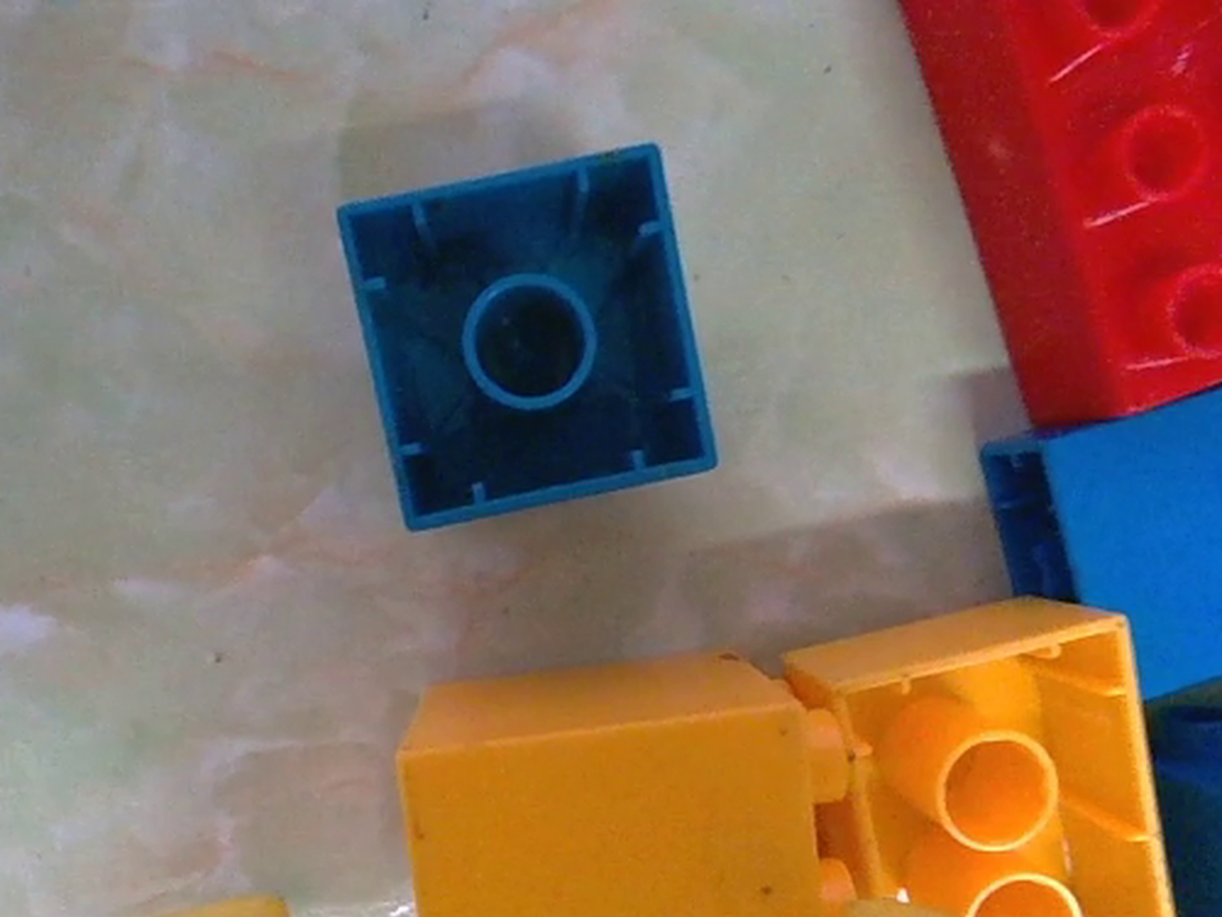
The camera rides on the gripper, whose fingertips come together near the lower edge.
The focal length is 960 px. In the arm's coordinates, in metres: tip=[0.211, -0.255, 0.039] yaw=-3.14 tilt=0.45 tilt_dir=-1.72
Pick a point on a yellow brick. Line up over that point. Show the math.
Yellow brick: at (612, 857)
Going straight down, the gripper lands at: (561, 886)
Offset right in the picture ≈ 0.004 m
Offset up in the picture ≈ 0.005 m
Picture right, in the arm's axes = (cos(yaw), sin(yaw)) = (cos(-3.14), sin(-3.14)) = (-1.000, -0.002)
Picture up, in the arm's axes = (-sin(yaw), cos(yaw)) = (0.002, -1.000)
Move = offset right × picture right + offset up × picture up = 0.004 × (-1.000, -0.002) + 0.005 × (0.002, -1.000) = (-0.004, -0.005) m
Target = tip + move = (0.211, -0.255) + (-0.004, -0.005) = (0.207, -0.260) m
Length of the move = √((-0.004)² + (-0.005)²) = 0.006 m
Lined up before moving (within 0.02 m)? 0.006 < 0.02, so yes
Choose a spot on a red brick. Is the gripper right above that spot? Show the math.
Red brick: at (1135, 196)
Going straight down, the gripper lands at: (561, 886)
Offset right in the picture ≈ 0.056 m
Offset up in the picture ≈ 0.069 m
Picture right, in the arm's axes = (cos(yaw), sin(yaw)) = (cos(-3.14), sin(-3.14)) = (-1.000, -0.002)
Picture up, in the arm's axes = (-sin(yaw), cos(yaw)) = (0.002, -1.000)
Move = offset right × picture right + offset up × picture up = 0.056 × (-1.000, -0.002) + 0.069 × (0.002, -1.000) = (-0.056, -0.069) m
Target = tip + move = (0.211, -0.255) + (-0.056, -0.069) = (0.155, -0.324) m
Length of the move = √((-0.056)² + (-0.069)²) = 0.089 m
Lined up (within 0.02 m)? 0.089 ≥ 0.02, so no
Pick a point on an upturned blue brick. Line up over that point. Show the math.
Upturned blue brick: at (526, 328)
Going straight down, the gripper lands at: (561, 886)
Offset right in the picture ≈ -0.004 m
Offset up in the picture ≈ 0.057 m
Picture right, in the arm's axes = (cos(yaw), sin(yaw)) = (cos(-3.14), sin(-3.14)) = (-1.000, -0.002)
Picture up, in the arm's axes = (-sin(yaw), cos(yaw)) = (0.002, -1.000)
Move = offset right × picture right + offset up × picture up = -0.004 × (-1.000, -0.002) + 0.057 × (0.002, -1.000) = (0.004, -0.057) m
Target = tip + move = (0.211, -0.255) + (0.004, -0.057) = (0.215, -0.312) m
Length of the move = √(0.004² + (-0.057)²) = 0.057 m
Lined up before moving (within 0.02 m)? 0.057 ≥ 0.02, so no
